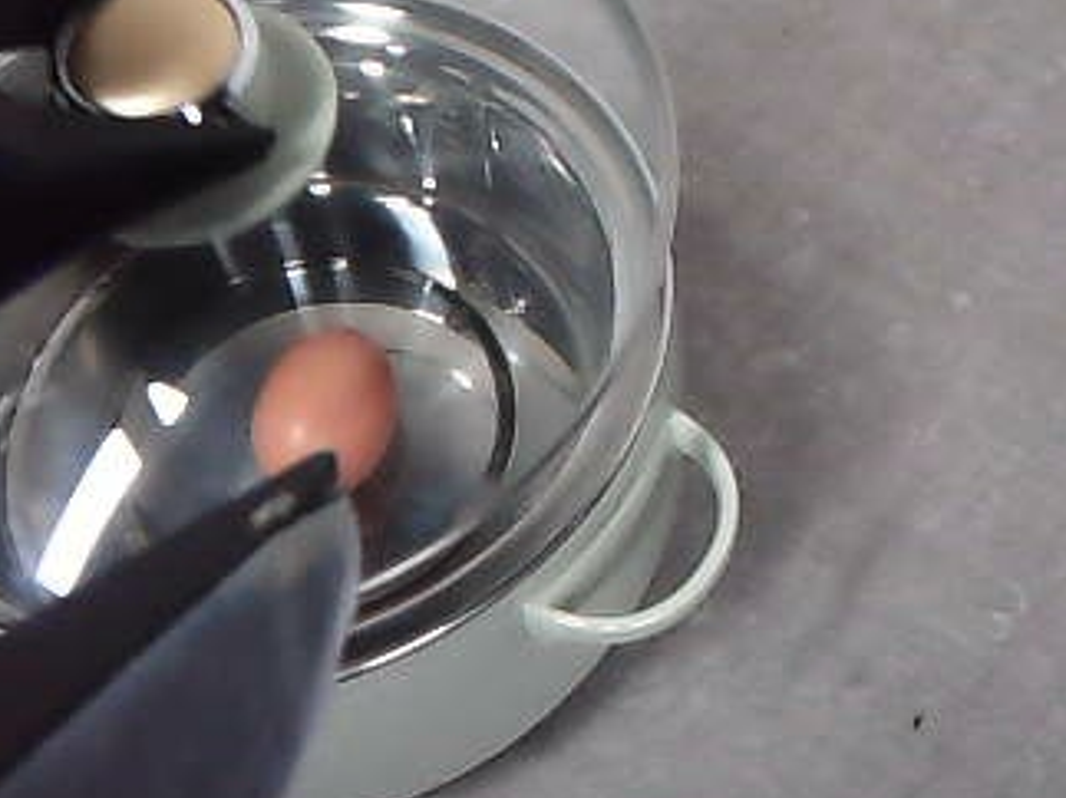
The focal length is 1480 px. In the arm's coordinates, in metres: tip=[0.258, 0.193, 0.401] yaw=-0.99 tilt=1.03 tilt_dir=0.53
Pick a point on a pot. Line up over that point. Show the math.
Pot: pixel (470, 720)
Going straight down, the gripper lands: below the image
Offset right in the image ~ -0.048 m
Offset up in the image ~ 0.083 m
Image right, in the arm's axes = (cos(yaw), sin(yaw)) = (cos(-0.99), sin(-0.99)) = (0.549, -0.836)
Image up, in the arm's axes = (-sin(yaw), cos(yaw)) = (0.836, 0.549)
Move = offset right * image right + offset up * image up = -0.048 * (0.549, -0.836) + 0.083 * (0.836, 0.549) = (0.043, 0.086) m
Target = tip + move = (0.258, 0.193) + (0.043, 0.086) = (0.301, 0.279) m
Length of the move = sqrt(0.043**2 + 0.086**2) = 0.096 m
Already lined up (within 0.02 m)? 0.096 >= 0.02, so no
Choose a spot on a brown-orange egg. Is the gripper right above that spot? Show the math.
Brown-orange egg: pixel (328, 400)
Going straight down, the gripper lands: below the image
Offset right in the image ~ -0.102 m
Offset up in the image ~ 0.170 m
Image right, in the arm's axes = (cos(yaw), sin(yaw)) = (cos(-0.99), sin(-0.99)) = (0.549, -0.836)
Image up, in the arm's axes = (-sin(yaw), cos(yaw)) = (0.836, 0.549)
Move = offset right * image right + offset up * image up = -0.102 * (0.549, -0.836) + 0.170 * (0.836, 0.549) = (0.086, 0.179) m
Target = tip + move = (0.258, 0.193) + (0.086, 0.179) = (0.344, 0.372) m
Length of the move = sqrt(0.086**2 + 0.179**2) = 0.199 m
Lined up (within 0.02 m)? 0.199 >= 0.02, so no
